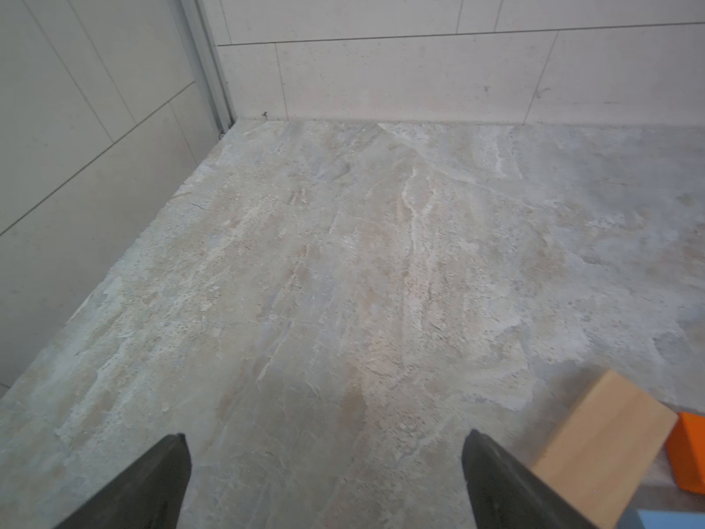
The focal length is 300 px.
Looking through the camera, the plain wood block located at (599, 453) is about 13.8 centimetres away.
From the hand's current position, the plain wood block located at (599, 453) is to the right.
According to the wrist camera, the plain wood block located at (599, 453) sits relative to the claw's center line at 4.3 centimetres down.
